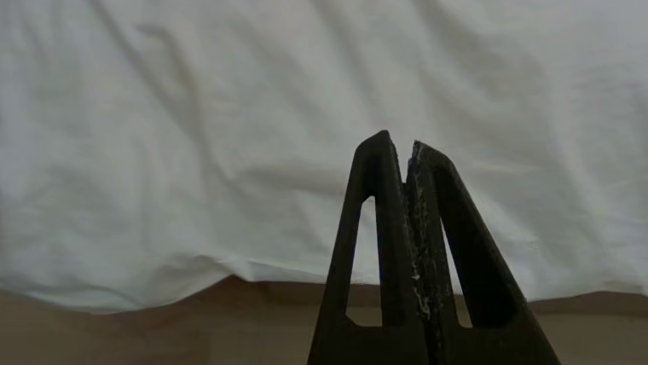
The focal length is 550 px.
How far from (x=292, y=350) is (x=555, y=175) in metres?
0.536

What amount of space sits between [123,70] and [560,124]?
11.77 inches

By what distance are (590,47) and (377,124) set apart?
149 millimetres

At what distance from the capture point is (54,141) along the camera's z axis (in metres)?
0.390

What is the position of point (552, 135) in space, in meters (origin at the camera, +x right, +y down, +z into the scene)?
(0.151, -0.031, 0.354)

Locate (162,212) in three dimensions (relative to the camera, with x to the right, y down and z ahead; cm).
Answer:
(-11.0, 2.1, 39.0)

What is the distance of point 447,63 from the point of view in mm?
359

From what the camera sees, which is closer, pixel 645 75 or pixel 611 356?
pixel 645 75

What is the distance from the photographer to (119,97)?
1.288 ft

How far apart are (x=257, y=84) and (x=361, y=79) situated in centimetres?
7.0

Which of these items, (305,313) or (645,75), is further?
(305,313)

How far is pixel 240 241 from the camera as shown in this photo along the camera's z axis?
0.402 meters

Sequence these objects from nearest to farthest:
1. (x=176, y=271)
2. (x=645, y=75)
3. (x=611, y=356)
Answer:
(x=645, y=75) → (x=176, y=271) → (x=611, y=356)

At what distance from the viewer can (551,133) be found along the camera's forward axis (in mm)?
354

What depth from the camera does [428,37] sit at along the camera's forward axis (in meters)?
0.361

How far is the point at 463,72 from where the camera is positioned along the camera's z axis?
1.171ft

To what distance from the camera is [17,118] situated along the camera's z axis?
0.392m

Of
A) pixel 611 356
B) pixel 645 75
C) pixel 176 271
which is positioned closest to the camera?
pixel 645 75

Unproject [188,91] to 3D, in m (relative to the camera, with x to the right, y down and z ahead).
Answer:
(-0.092, -0.062, 0.384)

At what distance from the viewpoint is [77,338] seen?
2.689ft

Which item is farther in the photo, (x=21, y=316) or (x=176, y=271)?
(x=21, y=316)

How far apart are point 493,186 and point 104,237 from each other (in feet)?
0.881

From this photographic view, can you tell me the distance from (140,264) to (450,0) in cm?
27.4
